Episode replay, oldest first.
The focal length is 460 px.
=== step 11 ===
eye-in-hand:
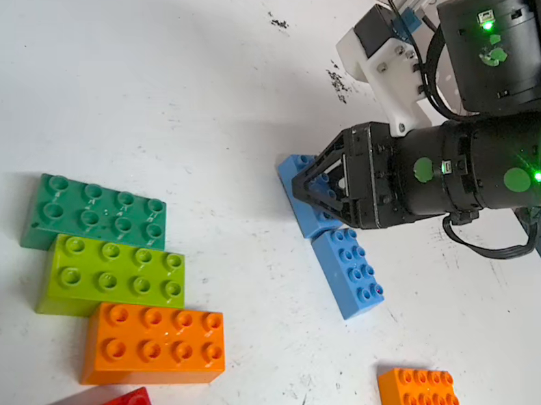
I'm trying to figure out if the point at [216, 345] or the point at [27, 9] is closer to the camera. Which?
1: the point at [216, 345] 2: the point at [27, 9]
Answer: 1
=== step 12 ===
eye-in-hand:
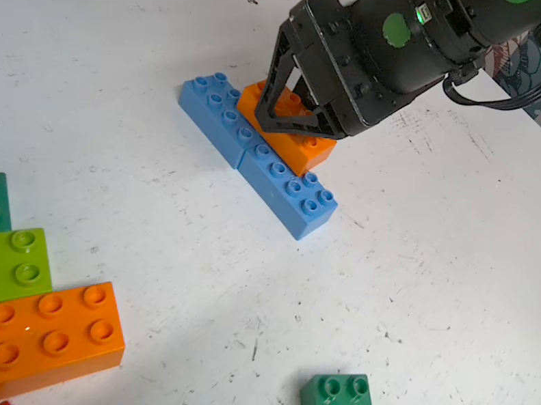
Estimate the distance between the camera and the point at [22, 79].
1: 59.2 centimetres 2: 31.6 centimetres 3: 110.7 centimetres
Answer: 2
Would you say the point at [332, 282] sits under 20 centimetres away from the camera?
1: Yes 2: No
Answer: 2
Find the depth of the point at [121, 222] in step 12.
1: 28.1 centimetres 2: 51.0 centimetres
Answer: 1
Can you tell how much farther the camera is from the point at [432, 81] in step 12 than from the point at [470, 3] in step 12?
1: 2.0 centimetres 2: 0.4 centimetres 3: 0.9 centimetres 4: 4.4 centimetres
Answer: 4
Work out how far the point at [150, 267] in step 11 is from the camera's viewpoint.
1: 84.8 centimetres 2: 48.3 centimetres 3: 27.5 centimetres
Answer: 3
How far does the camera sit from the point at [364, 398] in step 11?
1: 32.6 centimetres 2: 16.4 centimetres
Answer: 1
